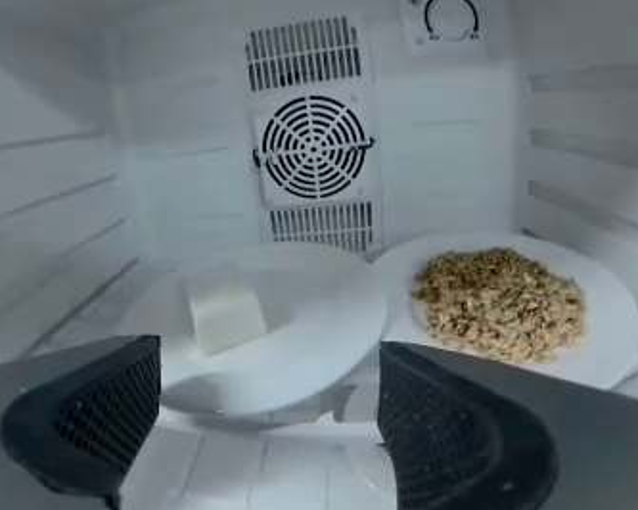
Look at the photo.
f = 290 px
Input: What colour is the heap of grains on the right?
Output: The heap of grains is light brown.
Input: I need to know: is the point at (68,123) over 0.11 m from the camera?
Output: Yes
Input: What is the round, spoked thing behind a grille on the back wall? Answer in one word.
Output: Fan
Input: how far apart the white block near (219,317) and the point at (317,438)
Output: 0.07 m
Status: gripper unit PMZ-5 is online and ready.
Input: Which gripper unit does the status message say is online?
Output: The status message says unit PMZ-5 is online.
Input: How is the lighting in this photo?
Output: Dim, with a cool tint
